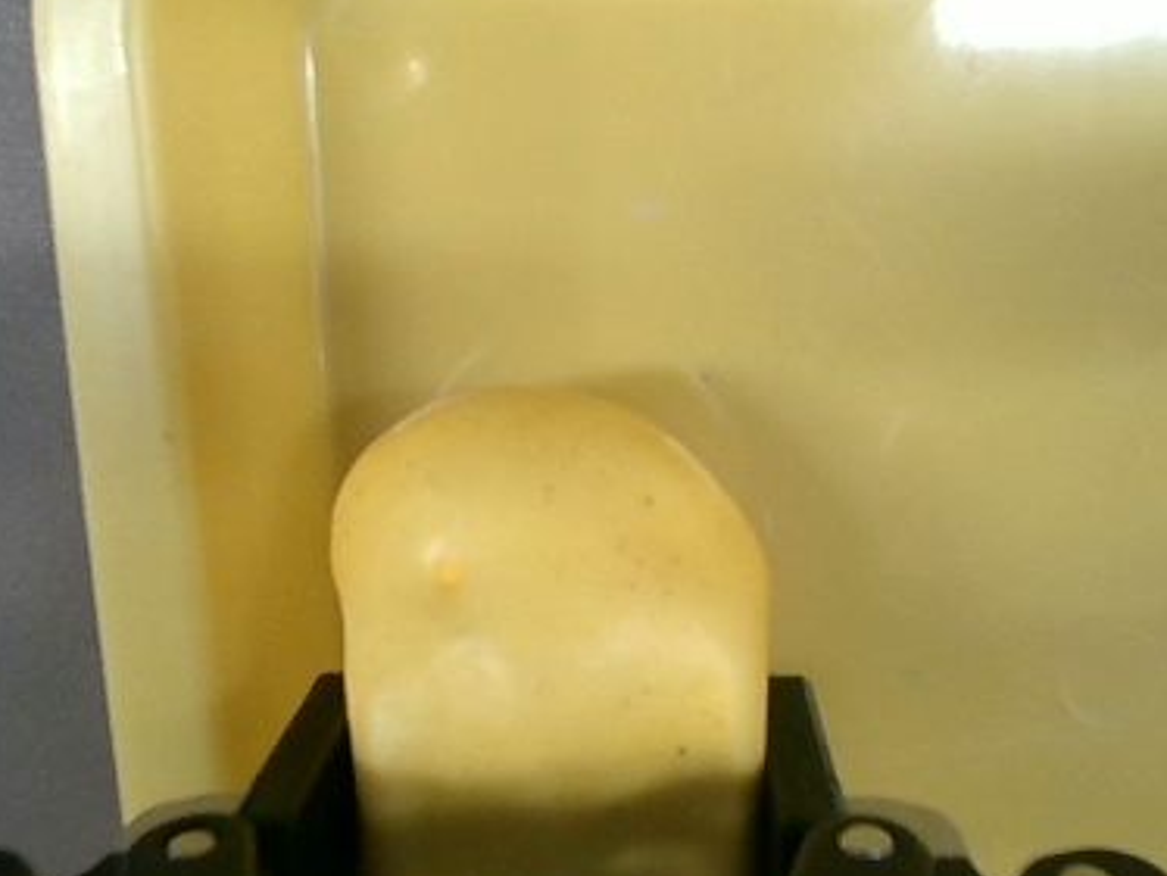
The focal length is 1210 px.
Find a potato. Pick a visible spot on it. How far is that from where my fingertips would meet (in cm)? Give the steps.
Where the fingertips would meet: at (564, 791), depth: about 16.4 cm
Potato: at (547, 665), depth: about 13.0 cm
Forward = object depth - fingertip depth = 13.0 - 16.4 = -3.4 cm
Right of the fingertips: about 0.0 cm
Down from the fingertips: about -2.7 cm
Straight-line distance = sqrt(forward^2 + right^2 + down^2) = sqrt((-3.4)^2 + 0.0^2 + (-2.7)^2) = 4.3 cm
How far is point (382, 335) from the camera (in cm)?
19.0
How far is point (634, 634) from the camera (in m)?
0.131
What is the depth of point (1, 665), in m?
0.198
